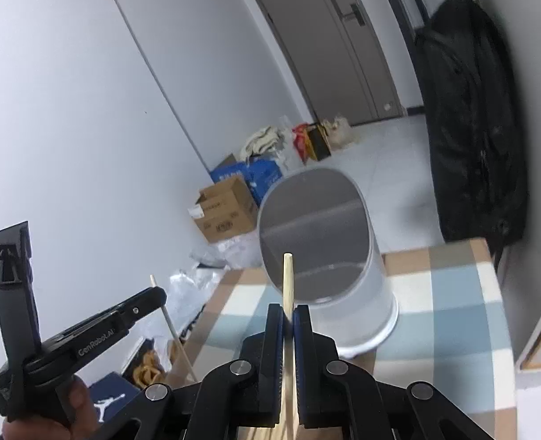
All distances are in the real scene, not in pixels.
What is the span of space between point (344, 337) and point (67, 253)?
101.1cm

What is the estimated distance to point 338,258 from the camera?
0.889 ft

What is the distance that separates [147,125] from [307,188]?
1163 millimetres

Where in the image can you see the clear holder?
(326, 253)

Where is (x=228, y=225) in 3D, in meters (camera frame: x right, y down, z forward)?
(-0.193, 0.023, 1.252)

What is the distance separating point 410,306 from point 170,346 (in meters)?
0.854

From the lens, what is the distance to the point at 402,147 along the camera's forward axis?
1596 mm

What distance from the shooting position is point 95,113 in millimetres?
937

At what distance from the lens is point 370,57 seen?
1916mm

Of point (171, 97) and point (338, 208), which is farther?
point (171, 97)

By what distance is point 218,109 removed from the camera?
159.4 centimetres

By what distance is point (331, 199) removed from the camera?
274 mm

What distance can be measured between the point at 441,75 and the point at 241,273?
45.9cm

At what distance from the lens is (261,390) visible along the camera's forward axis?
68 millimetres

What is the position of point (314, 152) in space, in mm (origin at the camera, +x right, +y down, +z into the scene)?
(314, -500, 1945)

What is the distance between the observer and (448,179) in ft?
1.178

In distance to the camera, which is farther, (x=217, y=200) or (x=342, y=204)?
(x=217, y=200)

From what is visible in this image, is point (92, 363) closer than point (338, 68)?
Yes
